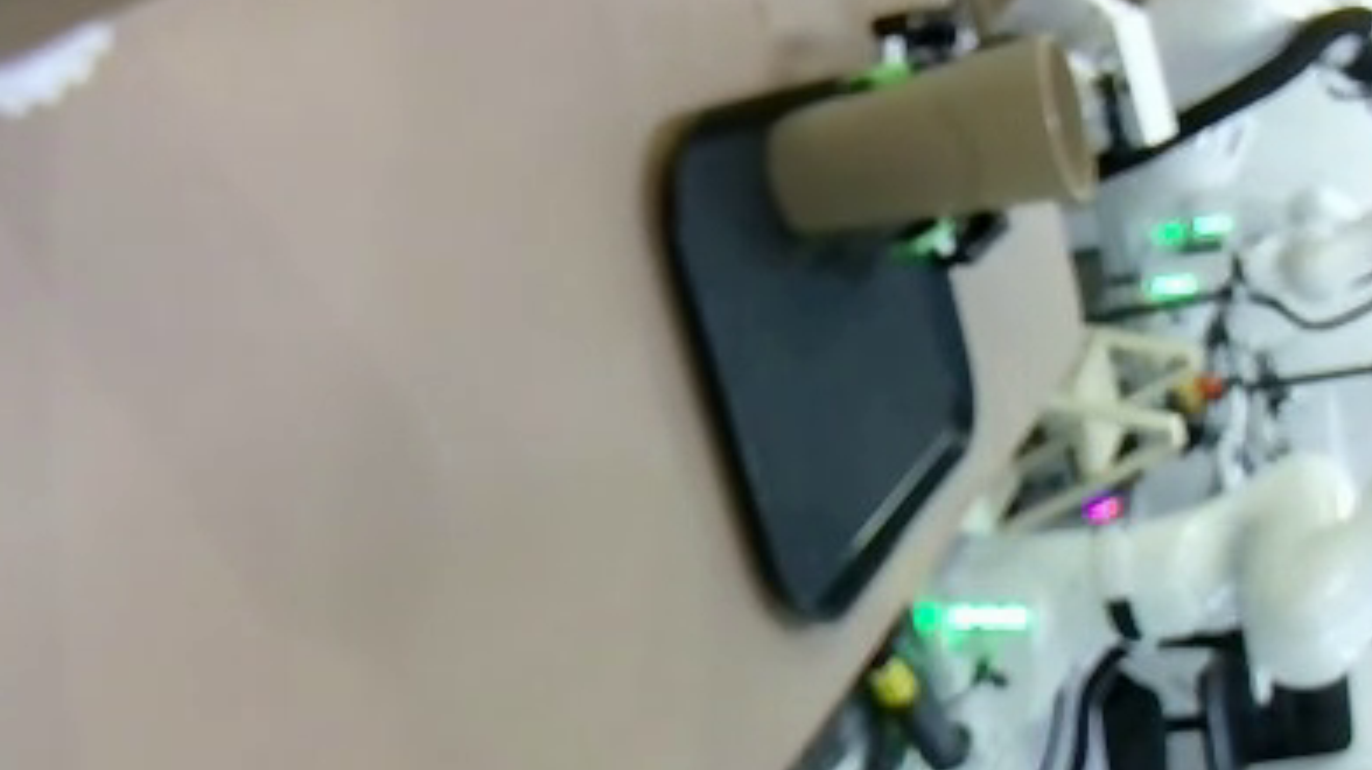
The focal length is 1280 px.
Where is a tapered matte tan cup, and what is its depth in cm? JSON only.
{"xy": [978, 134], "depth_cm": 61.2}
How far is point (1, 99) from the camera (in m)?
0.268
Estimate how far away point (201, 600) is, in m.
0.321
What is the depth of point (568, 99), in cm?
50.6
